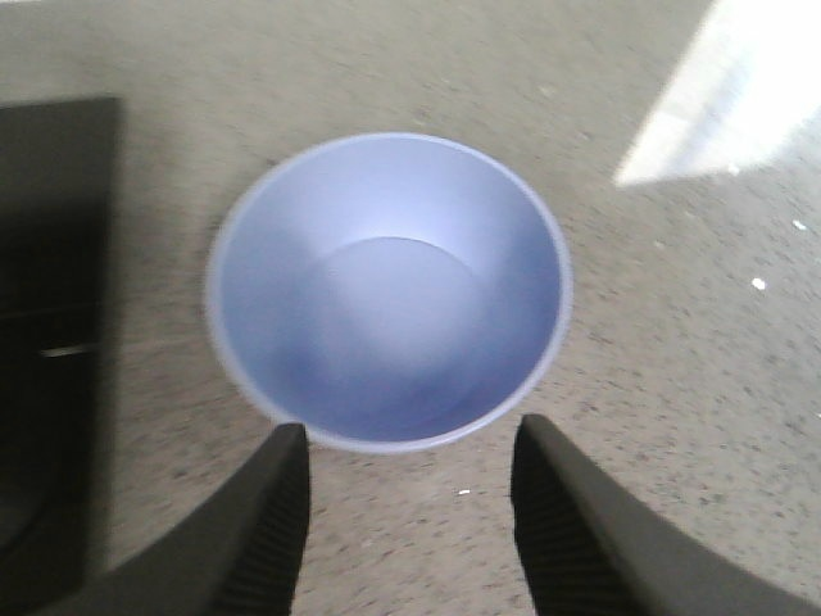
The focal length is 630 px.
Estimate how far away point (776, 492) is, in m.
0.299
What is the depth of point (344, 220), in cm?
32.6
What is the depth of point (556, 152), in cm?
39.3
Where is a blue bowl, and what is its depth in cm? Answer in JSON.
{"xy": [389, 289], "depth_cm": 32.7}
